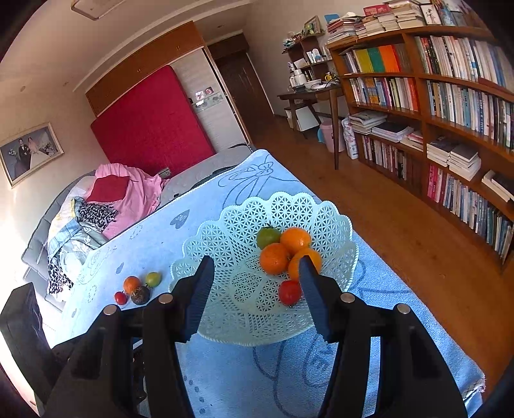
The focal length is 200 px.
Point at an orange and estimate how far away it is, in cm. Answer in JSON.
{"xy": [273, 258], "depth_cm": 21.8}
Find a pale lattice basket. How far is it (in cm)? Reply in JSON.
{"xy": [245, 312], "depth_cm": 20.5}
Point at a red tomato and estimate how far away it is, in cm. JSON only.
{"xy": [289, 291], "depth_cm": 18.9}
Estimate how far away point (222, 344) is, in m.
0.187
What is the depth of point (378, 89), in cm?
100.6
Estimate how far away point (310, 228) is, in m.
0.257
